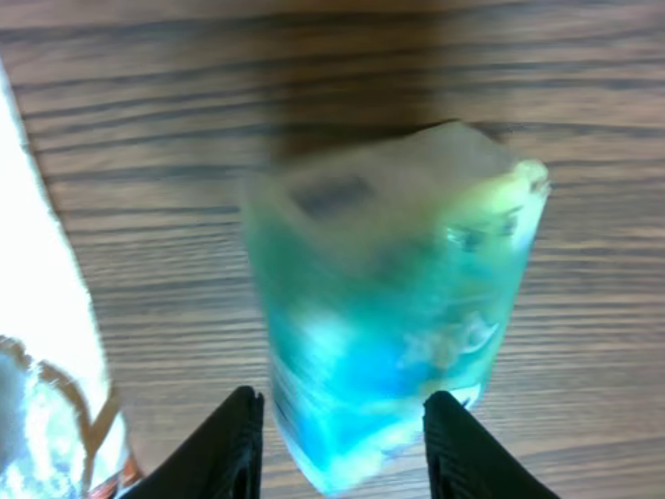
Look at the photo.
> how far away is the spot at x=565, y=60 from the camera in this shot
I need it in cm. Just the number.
8.7
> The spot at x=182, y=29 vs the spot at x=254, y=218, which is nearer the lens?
spot at x=182, y=29
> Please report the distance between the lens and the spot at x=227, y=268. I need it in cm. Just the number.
12.3
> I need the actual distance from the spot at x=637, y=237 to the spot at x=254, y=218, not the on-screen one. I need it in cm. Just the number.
9.8
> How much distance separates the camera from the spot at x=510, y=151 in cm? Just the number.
9.8
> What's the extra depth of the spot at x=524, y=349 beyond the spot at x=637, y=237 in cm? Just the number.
2.7
